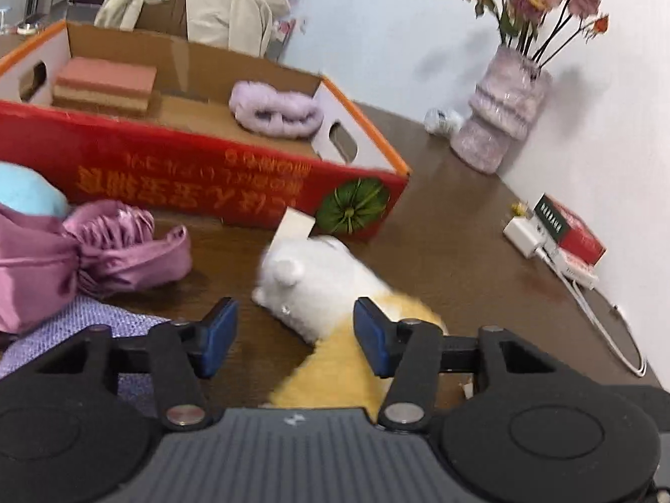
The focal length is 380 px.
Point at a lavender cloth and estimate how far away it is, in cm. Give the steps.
Pixel: (263, 110)
Edges: (230, 100), (321, 124)
Span in pixels = √((321 - 230)² + (124 - 100)²) = 94 px
Actual span ≈ 10.7 cm
Distance = focal length × actual span / span in pixels = 380 × 10.7 / 94 = 43.3 cm
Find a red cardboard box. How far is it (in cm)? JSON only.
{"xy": [188, 158], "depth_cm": 22.3}
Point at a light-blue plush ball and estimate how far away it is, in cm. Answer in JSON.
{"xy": [12, 185], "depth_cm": 16.5}
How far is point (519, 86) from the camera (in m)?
0.55
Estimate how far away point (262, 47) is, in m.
1.02
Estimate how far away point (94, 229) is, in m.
0.17
